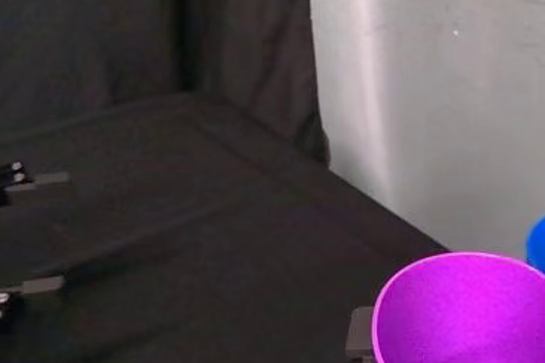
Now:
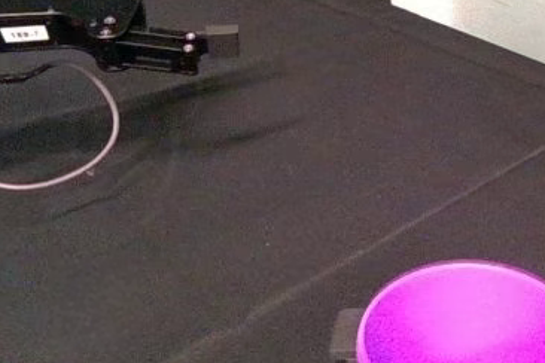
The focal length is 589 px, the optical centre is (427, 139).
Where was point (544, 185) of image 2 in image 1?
out of view
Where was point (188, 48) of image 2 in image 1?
out of view
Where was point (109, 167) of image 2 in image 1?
out of view
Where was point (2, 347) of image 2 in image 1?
out of view
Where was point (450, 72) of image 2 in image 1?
[341, 256]
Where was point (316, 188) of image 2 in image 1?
out of view
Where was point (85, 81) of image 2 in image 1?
out of view
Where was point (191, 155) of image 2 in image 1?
out of view
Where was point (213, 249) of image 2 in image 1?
out of view
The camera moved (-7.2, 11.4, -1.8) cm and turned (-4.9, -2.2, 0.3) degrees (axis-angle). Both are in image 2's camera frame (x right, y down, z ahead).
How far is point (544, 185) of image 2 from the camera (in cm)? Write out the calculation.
Same point in image 1: out of view, so can't triangulate
Depth ≈ 36.5 cm
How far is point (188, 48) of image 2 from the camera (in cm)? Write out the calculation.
Same point in image 1: out of view, so can't triangulate
Depth ≈ 32.7 cm
